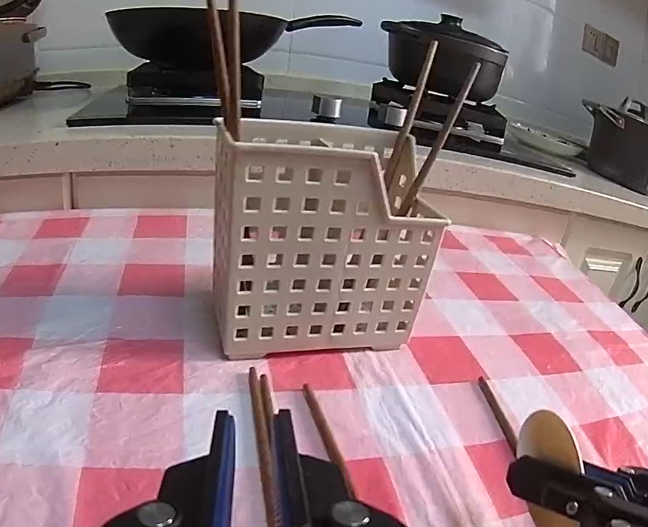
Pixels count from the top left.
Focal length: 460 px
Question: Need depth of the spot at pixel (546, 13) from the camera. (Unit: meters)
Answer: 1.110 meters, roughly.

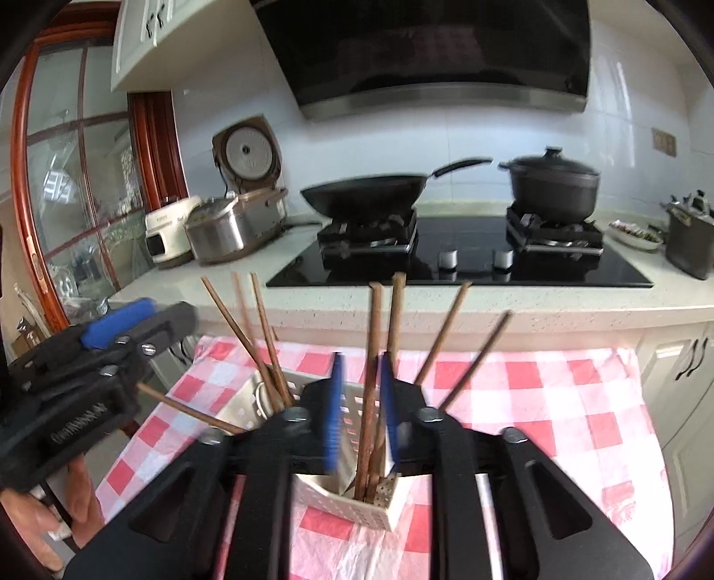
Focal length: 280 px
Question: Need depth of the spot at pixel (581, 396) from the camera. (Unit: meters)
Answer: 0.279 meters, roughly.

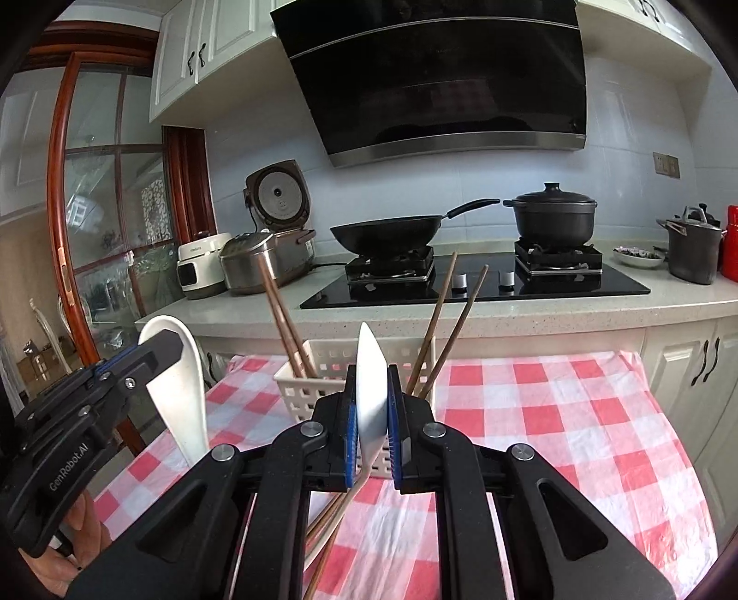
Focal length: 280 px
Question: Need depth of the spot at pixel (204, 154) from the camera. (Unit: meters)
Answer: 1.138 meters, roughly.

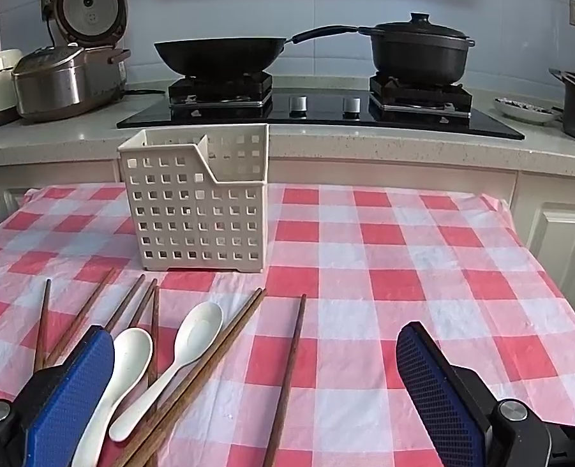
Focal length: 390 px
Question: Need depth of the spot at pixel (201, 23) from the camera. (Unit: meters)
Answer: 1.060 meters, roughly.

